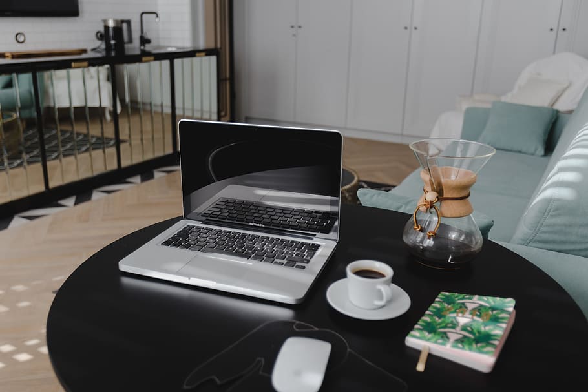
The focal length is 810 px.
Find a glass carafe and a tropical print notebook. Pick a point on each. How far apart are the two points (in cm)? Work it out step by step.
Glass carafe: pixel (446, 203), depth ≈ 132.7 cm
Tropical print notebook: pixel (464, 328), depth ≈ 114.9 cm
Difference across the image ≈ 17.6 cm
Depth difference = 132.7 - 114.9 = 17.8 cm
Distance = √(difference across the image² + depth difference²) = √(17.6² + 17.8²) = 25.0 cm
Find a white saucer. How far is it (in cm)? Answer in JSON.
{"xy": [365, 314], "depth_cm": 118.4}
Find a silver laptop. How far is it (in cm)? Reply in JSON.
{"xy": [250, 211], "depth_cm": 144.2}
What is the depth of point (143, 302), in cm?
123.6
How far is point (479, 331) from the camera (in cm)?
114.1
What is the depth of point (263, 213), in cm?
143.3
